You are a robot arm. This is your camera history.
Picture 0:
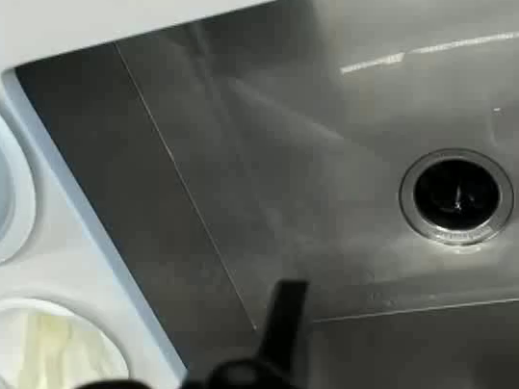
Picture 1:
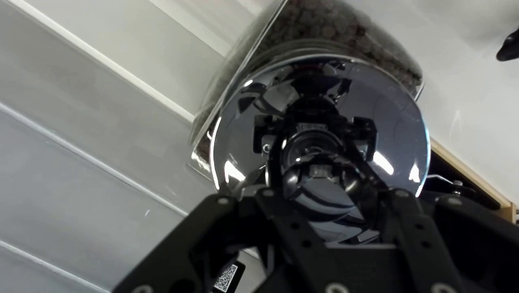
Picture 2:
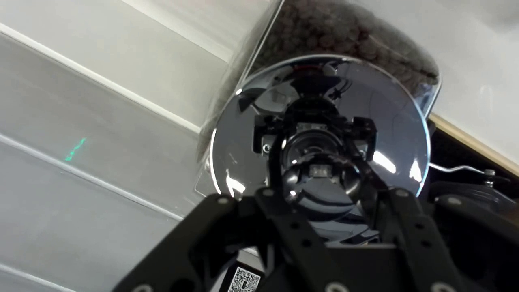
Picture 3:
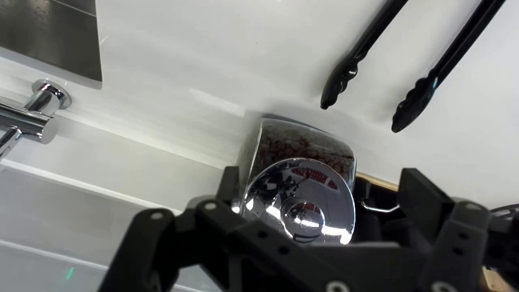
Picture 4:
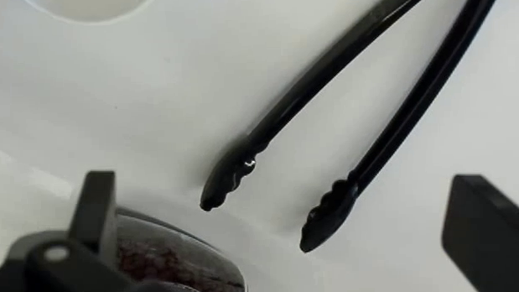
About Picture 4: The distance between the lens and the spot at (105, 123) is 495 mm.
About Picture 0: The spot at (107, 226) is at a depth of 673 mm.
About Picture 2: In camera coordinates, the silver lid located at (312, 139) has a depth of 159 mm.
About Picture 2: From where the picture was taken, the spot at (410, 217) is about 101 mm away.
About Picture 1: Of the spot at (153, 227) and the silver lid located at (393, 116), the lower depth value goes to the silver lid located at (393, 116).
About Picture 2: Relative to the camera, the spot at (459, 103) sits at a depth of 315 mm.
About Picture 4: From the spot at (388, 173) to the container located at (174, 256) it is 192 mm.
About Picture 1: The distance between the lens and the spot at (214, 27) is 378 mm.
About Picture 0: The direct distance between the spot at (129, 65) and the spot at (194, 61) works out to 66 mm.
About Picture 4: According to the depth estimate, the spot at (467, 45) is 446 mm from the camera.
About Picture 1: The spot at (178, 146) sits 365 mm from the camera.
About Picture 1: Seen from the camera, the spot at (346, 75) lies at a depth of 161 mm.
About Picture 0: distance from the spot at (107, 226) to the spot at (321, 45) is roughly 255 mm
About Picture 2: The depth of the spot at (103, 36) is 352 mm.
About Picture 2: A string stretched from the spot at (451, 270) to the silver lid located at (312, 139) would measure 93 mm.
